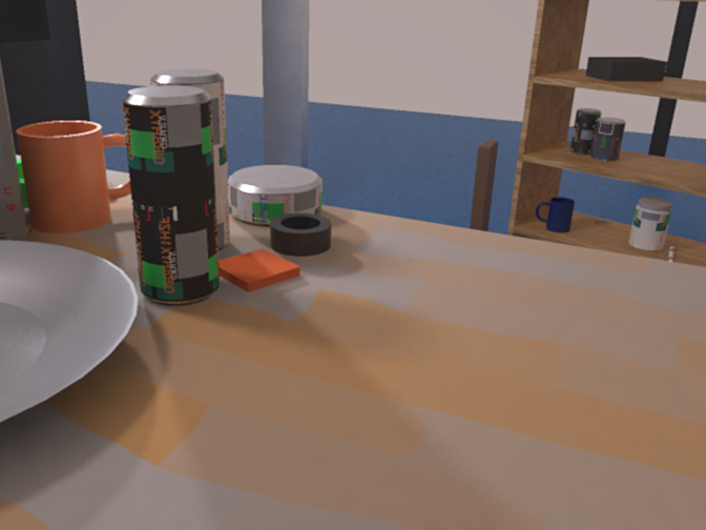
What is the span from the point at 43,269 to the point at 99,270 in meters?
0.045

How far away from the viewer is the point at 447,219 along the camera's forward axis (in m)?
2.804

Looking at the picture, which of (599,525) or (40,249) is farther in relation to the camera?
(40,249)

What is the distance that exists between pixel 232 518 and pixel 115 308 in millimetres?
168

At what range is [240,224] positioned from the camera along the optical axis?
584 millimetres

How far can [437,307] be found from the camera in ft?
1.469

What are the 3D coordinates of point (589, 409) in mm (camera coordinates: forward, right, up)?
(348, 118, -72)

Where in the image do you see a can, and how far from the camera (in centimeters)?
(273, 192), 56.5 centimeters

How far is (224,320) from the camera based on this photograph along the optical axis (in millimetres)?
420

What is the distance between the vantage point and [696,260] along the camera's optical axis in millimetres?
1836

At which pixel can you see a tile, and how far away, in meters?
[256, 269], 0.477 meters

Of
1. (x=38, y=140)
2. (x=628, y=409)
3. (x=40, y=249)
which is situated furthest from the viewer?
(x=38, y=140)

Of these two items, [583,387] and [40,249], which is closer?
[583,387]

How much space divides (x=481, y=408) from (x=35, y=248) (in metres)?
0.318

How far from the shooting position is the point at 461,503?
28.1 cm

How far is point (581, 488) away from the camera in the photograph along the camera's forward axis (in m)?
0.293

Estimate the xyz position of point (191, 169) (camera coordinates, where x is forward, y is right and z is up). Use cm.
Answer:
(40.2, -9.7, 5.7)

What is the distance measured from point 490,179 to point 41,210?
5.651ft

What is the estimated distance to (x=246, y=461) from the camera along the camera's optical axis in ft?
0.978
